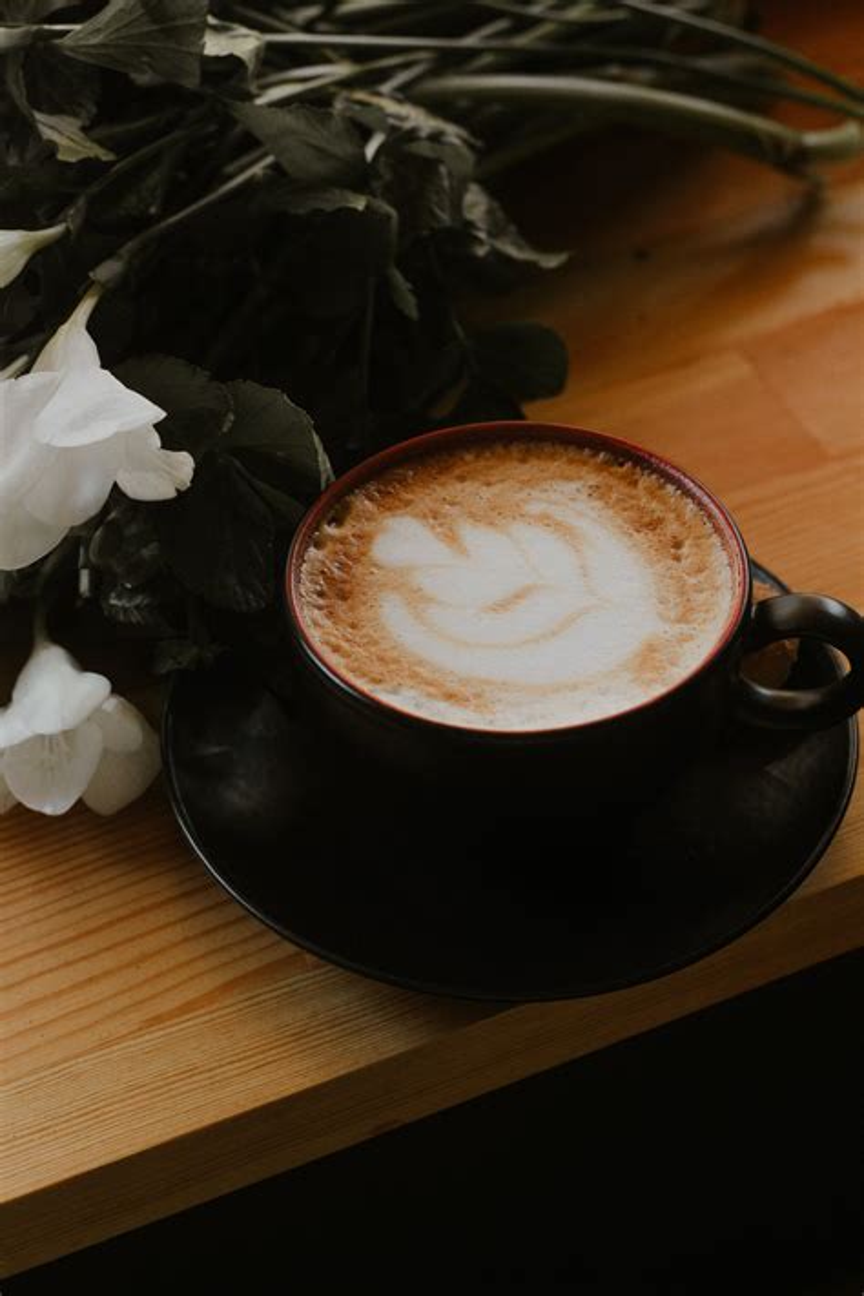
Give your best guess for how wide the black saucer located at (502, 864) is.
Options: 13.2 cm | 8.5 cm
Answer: 13.2 cm
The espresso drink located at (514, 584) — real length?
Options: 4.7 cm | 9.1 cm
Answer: 9.1 cm
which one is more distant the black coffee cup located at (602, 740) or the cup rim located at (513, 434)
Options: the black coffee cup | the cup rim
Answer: the cup rim
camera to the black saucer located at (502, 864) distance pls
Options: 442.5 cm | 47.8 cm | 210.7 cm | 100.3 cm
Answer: 47.8 cm
